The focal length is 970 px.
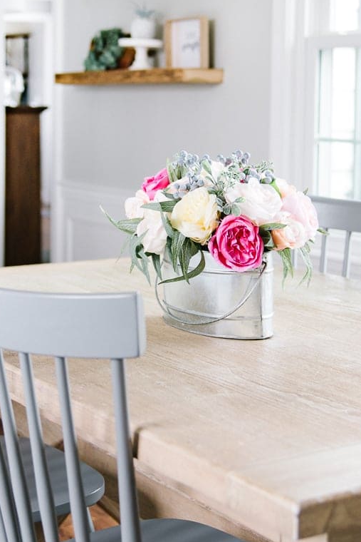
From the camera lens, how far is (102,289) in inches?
85.4

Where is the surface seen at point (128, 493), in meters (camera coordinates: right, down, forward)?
(-0.06, 0.26, 1.17)

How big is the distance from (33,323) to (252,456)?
0.30 meters

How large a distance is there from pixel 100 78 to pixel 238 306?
2748 mm

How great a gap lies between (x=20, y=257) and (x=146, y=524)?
377 cm

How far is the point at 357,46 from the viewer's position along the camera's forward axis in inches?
131

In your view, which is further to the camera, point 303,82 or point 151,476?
point 303,82

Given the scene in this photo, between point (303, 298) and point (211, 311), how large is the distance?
1.46 feet

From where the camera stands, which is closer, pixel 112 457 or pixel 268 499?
pixel 268 499

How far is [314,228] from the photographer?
1744mm

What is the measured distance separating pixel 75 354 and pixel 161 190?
640 mm

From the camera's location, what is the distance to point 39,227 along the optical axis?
5.42 meters

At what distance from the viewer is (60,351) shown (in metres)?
1.14

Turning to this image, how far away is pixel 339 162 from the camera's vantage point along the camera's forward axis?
3.52m

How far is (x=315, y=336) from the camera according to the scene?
178 centimetres

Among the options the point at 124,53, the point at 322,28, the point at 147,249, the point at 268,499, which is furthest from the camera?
the point at 124,53

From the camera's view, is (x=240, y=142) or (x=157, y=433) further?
(x=240, y=142)

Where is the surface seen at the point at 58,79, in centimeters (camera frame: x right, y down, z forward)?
(-59, -92, 465)

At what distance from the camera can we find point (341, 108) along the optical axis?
3495mm

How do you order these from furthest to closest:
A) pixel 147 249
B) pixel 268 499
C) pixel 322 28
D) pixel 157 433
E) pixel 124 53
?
1. pixel 124 53
2. pixel 322 28
3. pixel 147 249
4. pixel 157 433
5. pixel 268 499

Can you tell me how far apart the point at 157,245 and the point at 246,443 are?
1.92 feet

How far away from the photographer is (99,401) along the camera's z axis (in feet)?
4.41

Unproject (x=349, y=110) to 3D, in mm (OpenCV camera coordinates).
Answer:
(610, -577, 3460)
